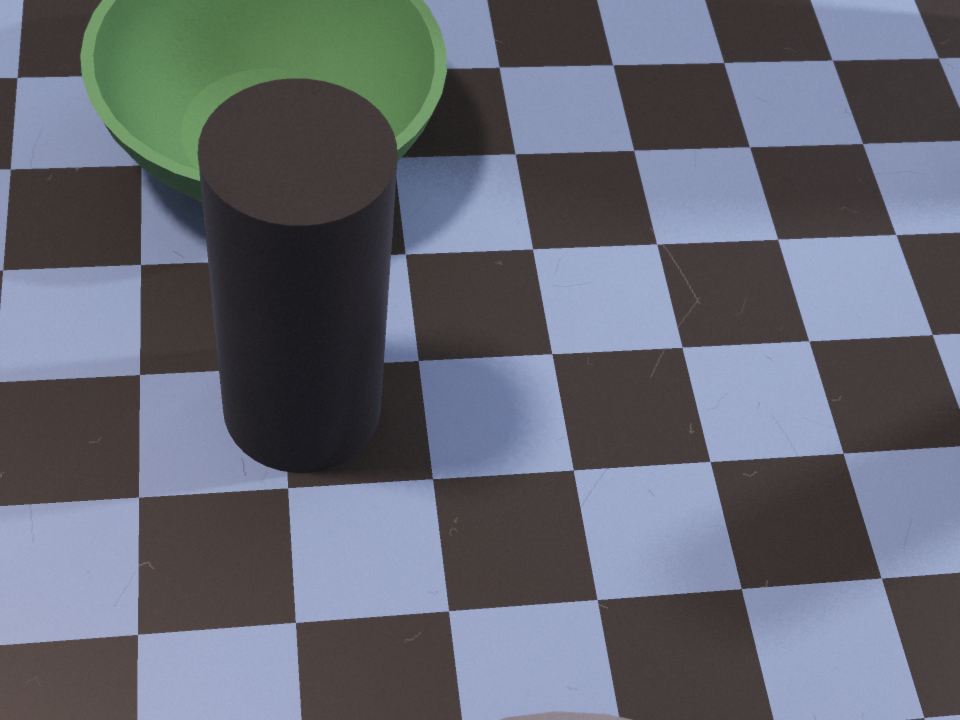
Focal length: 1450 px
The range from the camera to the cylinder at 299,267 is 266 millimetres.
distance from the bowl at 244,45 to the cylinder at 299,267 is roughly 145 millimetres
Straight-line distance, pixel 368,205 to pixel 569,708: 114 millimetres.
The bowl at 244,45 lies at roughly 391 millimetres from the camera.
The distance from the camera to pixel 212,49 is 387 millimetres.
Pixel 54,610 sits 303 millimetres from the camera.
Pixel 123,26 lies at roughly 367 millimetres from the camera.
